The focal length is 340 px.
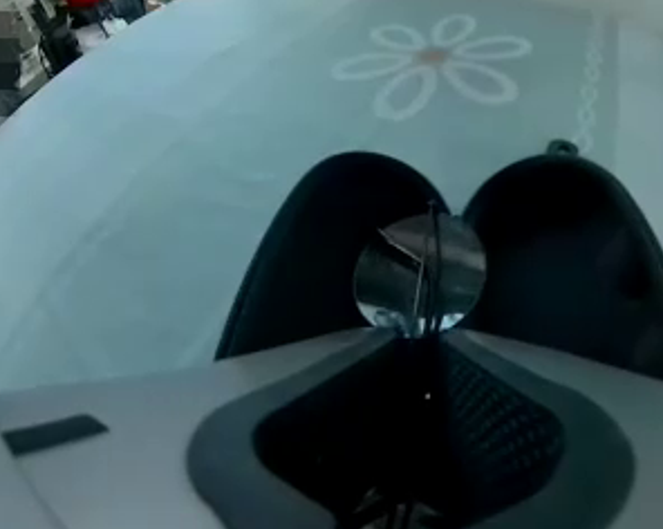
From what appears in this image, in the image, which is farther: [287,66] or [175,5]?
[175,5]

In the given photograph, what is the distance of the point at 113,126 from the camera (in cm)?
29.2

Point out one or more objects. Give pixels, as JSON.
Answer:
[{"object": "glasses", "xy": [417, 270]}]

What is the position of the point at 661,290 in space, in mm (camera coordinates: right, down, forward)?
(81, 13, 62)

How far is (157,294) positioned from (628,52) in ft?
1.173

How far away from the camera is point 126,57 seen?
1.296 ft

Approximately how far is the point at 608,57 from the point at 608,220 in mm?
199

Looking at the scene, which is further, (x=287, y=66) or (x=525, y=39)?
(x=287, y=66)

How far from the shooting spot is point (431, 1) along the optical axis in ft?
0.866

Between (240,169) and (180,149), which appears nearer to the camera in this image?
(240,169)

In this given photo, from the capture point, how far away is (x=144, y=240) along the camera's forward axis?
20.3 cm

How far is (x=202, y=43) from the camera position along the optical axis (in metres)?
0.339

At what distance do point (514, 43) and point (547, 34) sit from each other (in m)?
0.035

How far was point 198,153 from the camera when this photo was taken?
9.02 inches

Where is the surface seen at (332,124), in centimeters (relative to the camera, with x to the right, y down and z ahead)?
(-0.2, -8.8, 20.6)

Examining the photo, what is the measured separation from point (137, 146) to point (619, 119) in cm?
35.0

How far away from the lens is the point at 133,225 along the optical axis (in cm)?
21.3

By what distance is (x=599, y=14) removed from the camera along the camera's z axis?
0.188 m
